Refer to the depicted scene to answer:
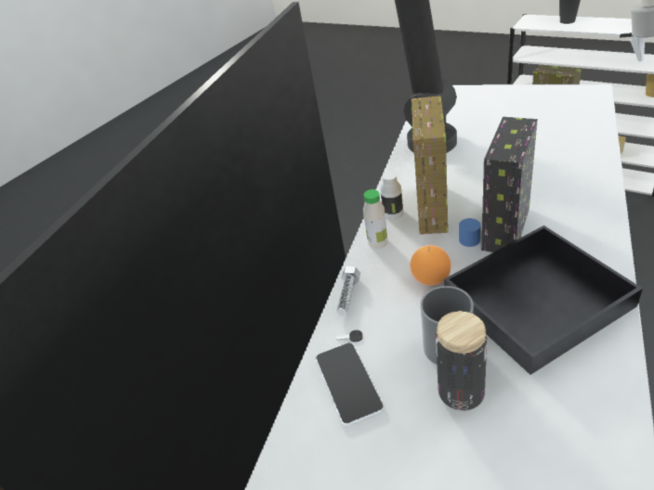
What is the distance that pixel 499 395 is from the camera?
2.674 feet

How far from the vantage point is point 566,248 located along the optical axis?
98.3 cm

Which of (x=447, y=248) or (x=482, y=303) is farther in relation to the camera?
(x=447, y=248)

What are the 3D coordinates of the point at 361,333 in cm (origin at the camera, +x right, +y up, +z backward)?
(6.0, -15.4, -94.3)

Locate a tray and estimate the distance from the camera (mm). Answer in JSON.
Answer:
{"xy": [543, 296], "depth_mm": 941}

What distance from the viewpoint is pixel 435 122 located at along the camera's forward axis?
3.322ft

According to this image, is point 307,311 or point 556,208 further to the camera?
point 307,311

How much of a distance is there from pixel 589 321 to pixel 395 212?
455 millimetres

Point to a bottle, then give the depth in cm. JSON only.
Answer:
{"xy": [374, 220], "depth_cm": 106.1}

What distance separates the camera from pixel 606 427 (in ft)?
2.468

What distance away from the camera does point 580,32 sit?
81.06 inches

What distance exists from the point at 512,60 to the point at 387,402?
6.200ft

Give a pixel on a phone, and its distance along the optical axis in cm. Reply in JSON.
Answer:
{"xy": [349, 384], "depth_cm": 86.3}

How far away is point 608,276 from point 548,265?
4.18 inches

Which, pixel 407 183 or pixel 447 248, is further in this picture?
pixel 407 183

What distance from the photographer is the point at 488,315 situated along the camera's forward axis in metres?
0.877

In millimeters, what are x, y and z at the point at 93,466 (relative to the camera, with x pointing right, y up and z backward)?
(-422, -400, -996)

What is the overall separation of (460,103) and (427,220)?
57.9cm

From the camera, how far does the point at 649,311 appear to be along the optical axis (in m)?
1.857

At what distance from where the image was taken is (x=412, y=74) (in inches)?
49.18

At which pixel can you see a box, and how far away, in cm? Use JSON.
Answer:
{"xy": [430, 164], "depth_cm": 100.9}
